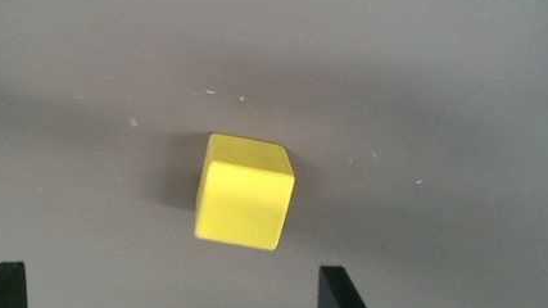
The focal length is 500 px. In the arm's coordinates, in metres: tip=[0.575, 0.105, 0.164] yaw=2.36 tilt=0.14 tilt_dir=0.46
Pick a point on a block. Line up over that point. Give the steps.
Block: at (244, 191)
Going straight down, the gripper lands at: (201, 125)
Offset right in the image ≈ 0.027 m
Offset up in the image ≈ -0.024 m
Image right, in the arm's axes = (cos(yaw), sin(yaw)) = (cos(2.36), sin(2.36)) = (-0.710, 0.704)
Image up, in the arm's axes = (-sin(yaw), cos(yaw)) = (-0.704, -0.710)
Move = offset right × image right + offset up × image up = 0.027 × (-0.710, 0.704) + (-0.024) × (-0.704, -0.710) = (-0.002, 0.036) m
Goal = tip + move = (0.575, 0.105) + (-0.002, 0.036) = (0.573, 0.141) m
Length of the move = √((-0.002)² + 0.036²) = 0.036 m
Lined up before the move (within 0.02 m)? 0.036 ≥ 0.02, so no
